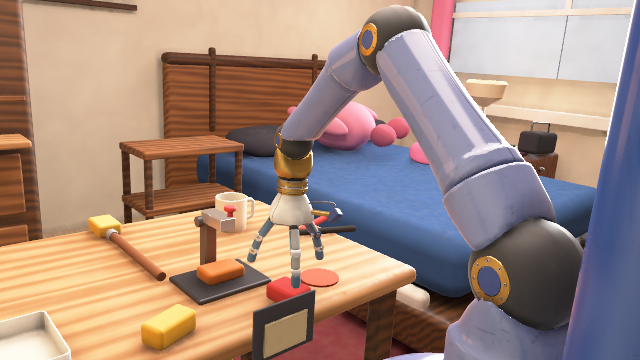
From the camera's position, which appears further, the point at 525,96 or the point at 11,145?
the point at 525,96

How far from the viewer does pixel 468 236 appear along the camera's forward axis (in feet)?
1.59

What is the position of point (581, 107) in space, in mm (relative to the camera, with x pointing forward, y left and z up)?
(4009, -2157, 598)

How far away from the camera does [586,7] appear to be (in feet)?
12.50

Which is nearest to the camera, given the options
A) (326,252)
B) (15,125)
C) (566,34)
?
(326,252)

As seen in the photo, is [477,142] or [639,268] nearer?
[639,268]

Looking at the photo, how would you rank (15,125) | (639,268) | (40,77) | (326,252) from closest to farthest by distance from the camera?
(639,268) → (326,252) → (15,125) → (40,77)

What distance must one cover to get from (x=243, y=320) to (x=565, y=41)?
396.6 cm

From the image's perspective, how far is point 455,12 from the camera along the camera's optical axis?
15.275 feet

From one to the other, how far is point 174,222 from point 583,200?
222.6 cm

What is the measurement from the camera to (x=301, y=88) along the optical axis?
4176 millimetres

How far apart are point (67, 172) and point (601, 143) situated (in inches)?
157.78

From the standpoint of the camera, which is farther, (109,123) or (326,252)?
(109,123)

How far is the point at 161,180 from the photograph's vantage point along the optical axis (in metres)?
3.63

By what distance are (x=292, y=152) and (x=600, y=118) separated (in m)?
3.71

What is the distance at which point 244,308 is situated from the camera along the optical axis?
0.97 meters

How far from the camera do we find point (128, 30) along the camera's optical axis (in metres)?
3.24

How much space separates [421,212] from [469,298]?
41.9cm

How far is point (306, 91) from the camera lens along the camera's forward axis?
4220 mm

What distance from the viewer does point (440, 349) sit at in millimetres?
1862

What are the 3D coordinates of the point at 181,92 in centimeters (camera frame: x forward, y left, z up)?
(345.4, 98.4, 62.2)

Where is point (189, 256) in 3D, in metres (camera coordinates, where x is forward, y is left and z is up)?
(1.195, 0.321, -0.188)

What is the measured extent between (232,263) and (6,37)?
1452 millimetres
